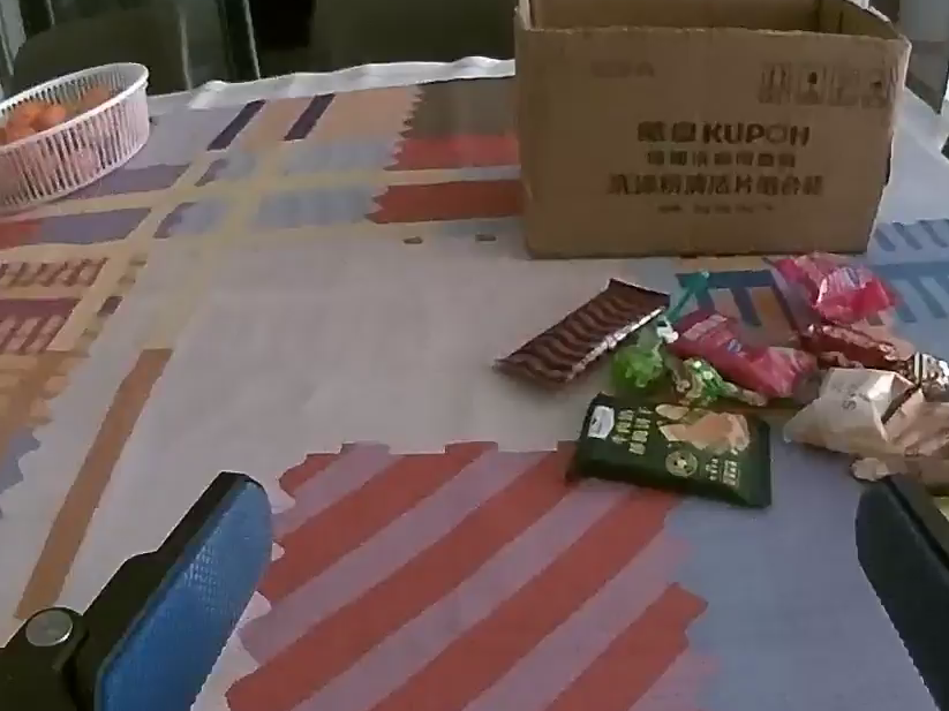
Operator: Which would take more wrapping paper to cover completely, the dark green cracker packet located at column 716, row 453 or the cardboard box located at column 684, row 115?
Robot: the cardboard box
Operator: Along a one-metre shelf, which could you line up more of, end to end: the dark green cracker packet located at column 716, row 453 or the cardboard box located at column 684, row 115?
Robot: the dark green cracker packet
